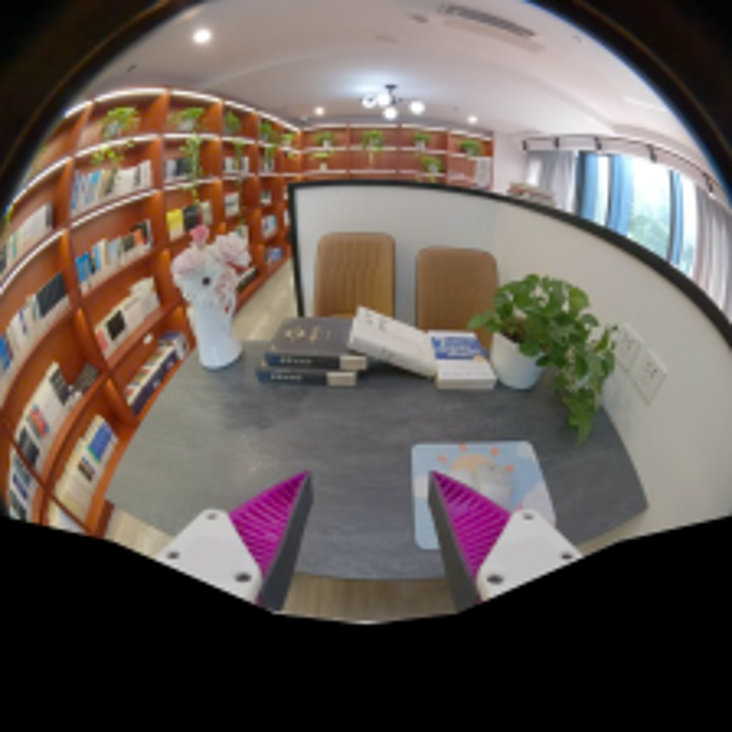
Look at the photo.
From the lens, the spot at (230, 174) is about 2.1 m away.
From the viewpoint of this photo, the spot at (253, 246) is 3.0 m away.
From the spot at (253, 246) to the spot at (194, 410) it is 3.0 m.
In the comparison between the spot at (230, 563) and the spot at (570, 171), the closer to the camera is the spot at (230, 563).
When the spot at (589, 266) and the spot at (233, 210) are compared by camera distance, the farther is the spot at (233, 210).
